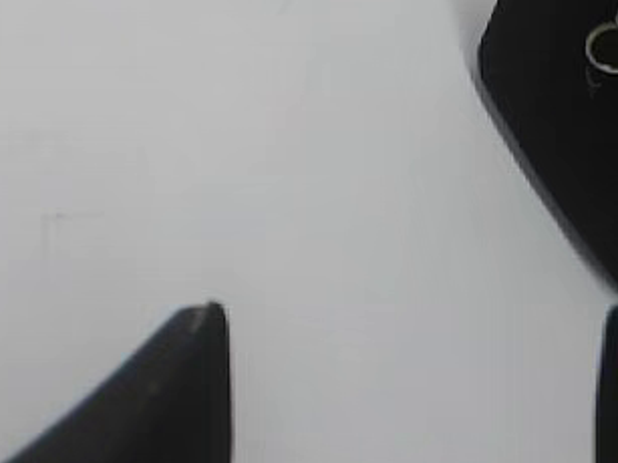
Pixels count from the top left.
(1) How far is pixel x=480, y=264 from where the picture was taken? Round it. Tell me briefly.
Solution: It's roughly 38 cm from the lens.
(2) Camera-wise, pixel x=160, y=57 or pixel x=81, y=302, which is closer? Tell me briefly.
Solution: Pixel x=81, y=302, by the look of it.
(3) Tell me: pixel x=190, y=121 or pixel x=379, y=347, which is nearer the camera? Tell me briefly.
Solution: The closer one is pixel x=379, y=347.
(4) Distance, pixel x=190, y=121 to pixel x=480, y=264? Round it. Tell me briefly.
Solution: It's about 14 cm.
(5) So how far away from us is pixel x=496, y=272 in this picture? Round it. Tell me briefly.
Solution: The depth is 38 cm.
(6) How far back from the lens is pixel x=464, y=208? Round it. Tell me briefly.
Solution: Pixel x=464, y=208 sits about 40 cm away.
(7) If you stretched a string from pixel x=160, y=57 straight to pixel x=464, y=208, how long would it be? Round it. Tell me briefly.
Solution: roughly 16 cm
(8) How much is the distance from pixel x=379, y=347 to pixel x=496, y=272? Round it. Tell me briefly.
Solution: They're about 6 cm apart.
